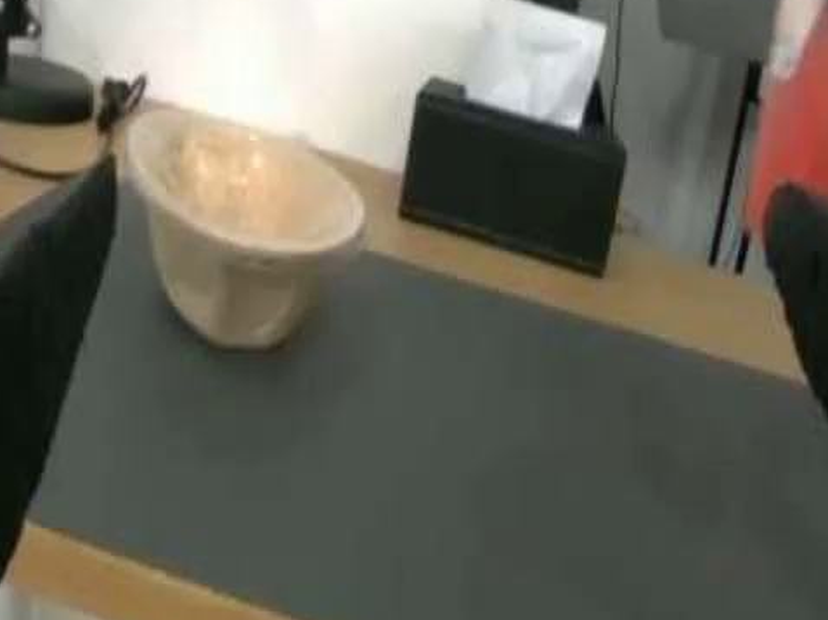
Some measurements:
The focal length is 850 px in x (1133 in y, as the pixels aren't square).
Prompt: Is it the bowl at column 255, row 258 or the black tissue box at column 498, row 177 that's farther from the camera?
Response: black tissue box

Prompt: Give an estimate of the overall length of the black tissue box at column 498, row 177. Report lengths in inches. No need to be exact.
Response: 7

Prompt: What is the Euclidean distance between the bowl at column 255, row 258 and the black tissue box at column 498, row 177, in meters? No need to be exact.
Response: 0.38

